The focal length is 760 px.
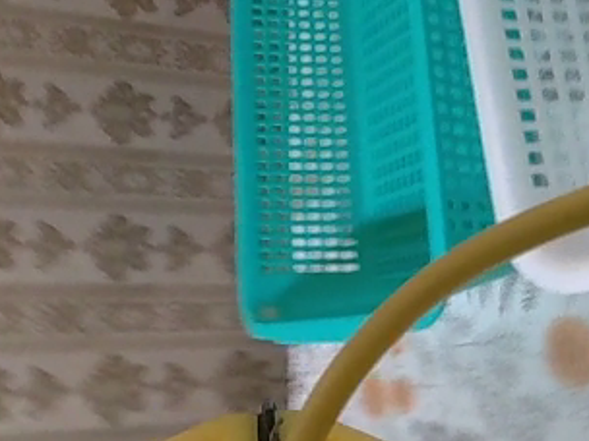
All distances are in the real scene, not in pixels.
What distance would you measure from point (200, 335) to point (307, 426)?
749 mm

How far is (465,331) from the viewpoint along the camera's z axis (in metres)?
0.526

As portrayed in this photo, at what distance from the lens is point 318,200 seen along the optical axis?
630 millimetres

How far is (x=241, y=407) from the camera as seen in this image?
0.821m

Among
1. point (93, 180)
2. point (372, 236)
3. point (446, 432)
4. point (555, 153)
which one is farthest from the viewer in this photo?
point (93, 180)

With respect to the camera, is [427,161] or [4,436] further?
[4,436]

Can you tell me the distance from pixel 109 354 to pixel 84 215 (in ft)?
0.466

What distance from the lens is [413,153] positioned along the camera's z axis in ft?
1.884

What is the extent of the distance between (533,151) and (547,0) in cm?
8.0

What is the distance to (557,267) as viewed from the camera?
0.316 m

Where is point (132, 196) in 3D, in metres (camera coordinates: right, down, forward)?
(-0.169, -0.026, 0.784)

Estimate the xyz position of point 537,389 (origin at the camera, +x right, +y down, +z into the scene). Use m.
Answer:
(0.145, 0.101, 0.468)

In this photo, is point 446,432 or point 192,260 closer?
point 446,432

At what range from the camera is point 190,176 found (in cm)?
81.5

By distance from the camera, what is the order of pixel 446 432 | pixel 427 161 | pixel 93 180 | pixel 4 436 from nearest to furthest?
pixel 427 161 < pixel 446 432 < pixel 4 436 < pixel 93 180

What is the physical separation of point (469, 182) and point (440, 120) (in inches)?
1.52

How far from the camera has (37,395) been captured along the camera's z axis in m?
0.727

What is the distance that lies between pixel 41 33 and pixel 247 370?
415 mm

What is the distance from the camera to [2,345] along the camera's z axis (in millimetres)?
715

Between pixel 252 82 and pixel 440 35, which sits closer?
pixel 440 35

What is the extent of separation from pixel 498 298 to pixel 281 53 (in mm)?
278

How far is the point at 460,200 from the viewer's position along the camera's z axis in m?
0.403

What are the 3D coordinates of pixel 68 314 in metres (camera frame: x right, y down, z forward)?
(-0.223, 0.092, 0.746)
